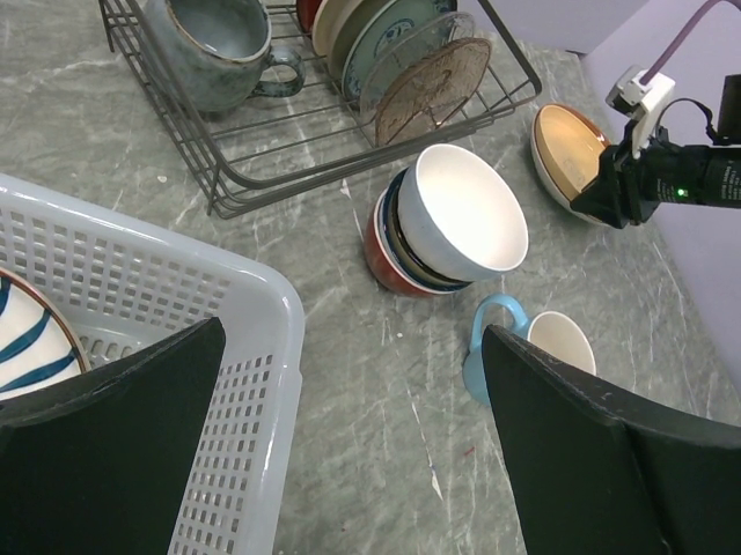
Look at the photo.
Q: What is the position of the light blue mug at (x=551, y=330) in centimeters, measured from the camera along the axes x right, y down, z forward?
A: (17.1, 4.6, 42.2)
